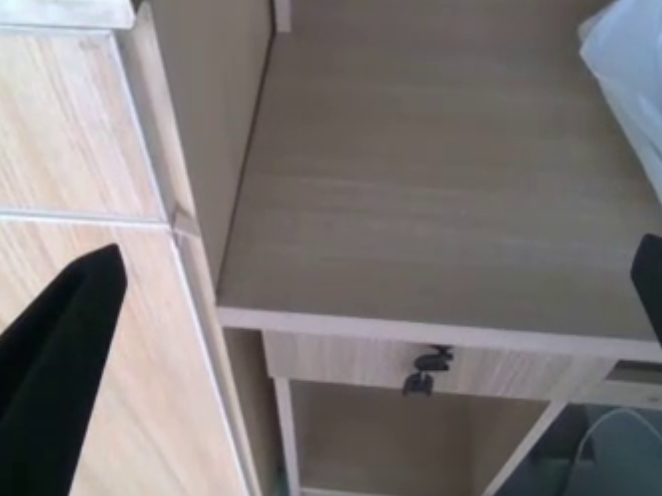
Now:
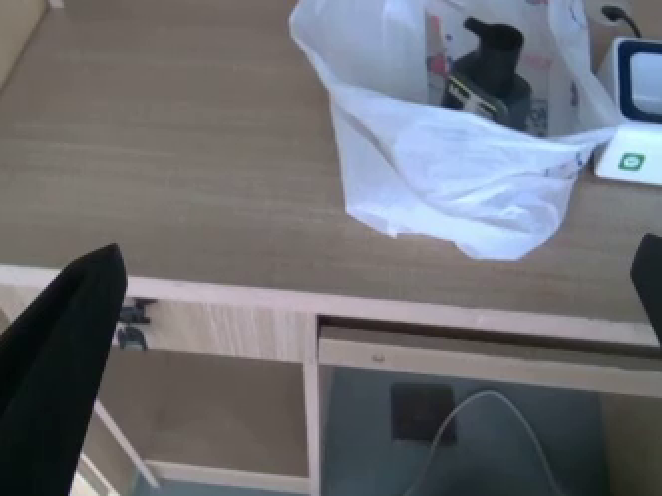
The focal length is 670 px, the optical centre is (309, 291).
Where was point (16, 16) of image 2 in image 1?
[262, 43]
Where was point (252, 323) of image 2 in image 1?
[541, 368]
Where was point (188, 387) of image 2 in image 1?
[333, 410]
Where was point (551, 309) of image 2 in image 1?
out of view
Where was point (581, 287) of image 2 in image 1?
out of view
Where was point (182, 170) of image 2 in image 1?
[472, 209]
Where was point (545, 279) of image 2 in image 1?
out of view
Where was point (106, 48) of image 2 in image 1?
[348, 75]
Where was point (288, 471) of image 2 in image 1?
out of view
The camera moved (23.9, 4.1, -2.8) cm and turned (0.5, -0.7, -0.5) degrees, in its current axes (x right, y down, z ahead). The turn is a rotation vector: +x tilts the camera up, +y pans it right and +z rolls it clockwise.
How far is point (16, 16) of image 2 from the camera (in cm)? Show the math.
Match in image 1: (262, 43)
Lens distortion: small
Corrected for the turn = (262, 43) rotated by (-0.5, 0.7, 0.5) degrees = (272, 49)
Parallax in x = 272 - 16 = 256 px
Pixels from centre = 272 - 309 = -37 px
Depth = (focal length · move right - pixels from centre · move ahead) / parallax = (670 · 23.9 - (-37) · (-2.8)) / 256 = (16013 - 103.6) / 256 = 15909.4 / 256 = 62.1 cm
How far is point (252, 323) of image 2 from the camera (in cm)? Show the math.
Match in image 1: (541, 368)
Lens distortion: small
Corrected for the turn = (541, 368) rotated by (-0.5, 0.7, 0.5) degrees = (550, 376)
Parallax in x = 550 - 252 = 298 px
Pixels from centre = 550 - 309 = 241 px
Depth = (focal length · move right - pixels from centre · move ahead) / parallax = (670 · 23.9 - 241 · (-2.8)) / 298 = (16013 - (-674.8)) / 298 = 16687.8 / 298 = 56.0 cm
